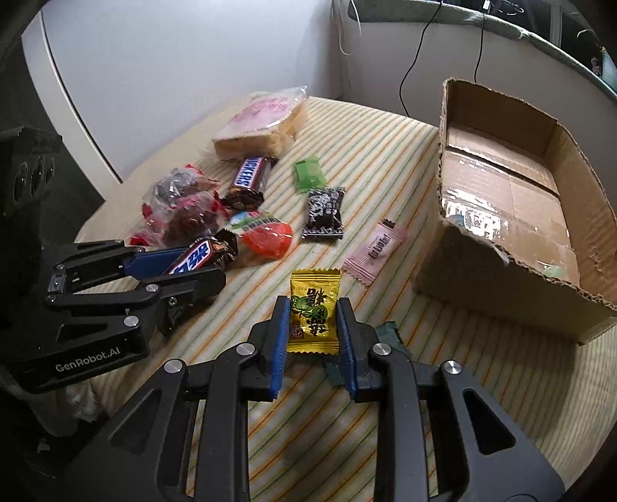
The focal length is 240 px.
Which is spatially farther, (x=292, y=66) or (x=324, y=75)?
(x=324, y=75)

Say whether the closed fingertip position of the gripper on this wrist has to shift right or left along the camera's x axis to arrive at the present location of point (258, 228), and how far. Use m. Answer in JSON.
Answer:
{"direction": "left", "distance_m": 0.035}

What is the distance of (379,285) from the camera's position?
0.139 m

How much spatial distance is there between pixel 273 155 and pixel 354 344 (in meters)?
0.195

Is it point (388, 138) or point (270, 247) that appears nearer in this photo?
point (270, 247)

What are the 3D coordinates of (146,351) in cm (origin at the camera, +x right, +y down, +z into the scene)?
(-7.1, 4.7, 7.7)

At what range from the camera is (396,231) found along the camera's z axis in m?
0.157

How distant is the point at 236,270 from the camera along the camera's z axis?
15.6cm

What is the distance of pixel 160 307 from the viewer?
0.322 feet

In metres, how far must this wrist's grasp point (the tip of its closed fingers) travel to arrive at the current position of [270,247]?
0.050

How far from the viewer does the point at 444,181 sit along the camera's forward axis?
0.176 m

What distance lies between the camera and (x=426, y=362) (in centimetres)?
10.7

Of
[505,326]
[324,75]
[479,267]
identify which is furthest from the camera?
[324,75]

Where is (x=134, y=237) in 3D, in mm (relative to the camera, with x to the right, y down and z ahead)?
(-172, -6, 187)

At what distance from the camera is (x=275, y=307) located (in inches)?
4.26

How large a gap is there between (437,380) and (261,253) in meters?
0.125

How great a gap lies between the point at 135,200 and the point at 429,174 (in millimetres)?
329

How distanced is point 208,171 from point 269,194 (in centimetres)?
9.5

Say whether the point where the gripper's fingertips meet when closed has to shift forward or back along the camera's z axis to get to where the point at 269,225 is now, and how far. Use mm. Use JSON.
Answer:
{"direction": "forward", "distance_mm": 29}

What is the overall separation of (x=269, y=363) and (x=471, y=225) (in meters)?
0.163

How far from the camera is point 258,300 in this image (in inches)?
5.58

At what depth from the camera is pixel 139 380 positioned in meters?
0.113

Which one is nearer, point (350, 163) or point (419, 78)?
point (350, 163)

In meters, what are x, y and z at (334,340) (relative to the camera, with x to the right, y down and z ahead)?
(0.012, 0.048, 0.111)

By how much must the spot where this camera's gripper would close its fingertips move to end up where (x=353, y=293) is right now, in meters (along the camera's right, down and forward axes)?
(0.025, -0.007, 0.010)

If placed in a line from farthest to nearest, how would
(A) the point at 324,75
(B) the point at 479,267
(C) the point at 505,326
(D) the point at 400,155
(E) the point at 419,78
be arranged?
(A) the point at 324,75, (E) the point at 419,78, (D) the point at 400,155, (C) the point at 505,326, (B) the point at 479,267

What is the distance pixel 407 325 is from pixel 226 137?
233 mm
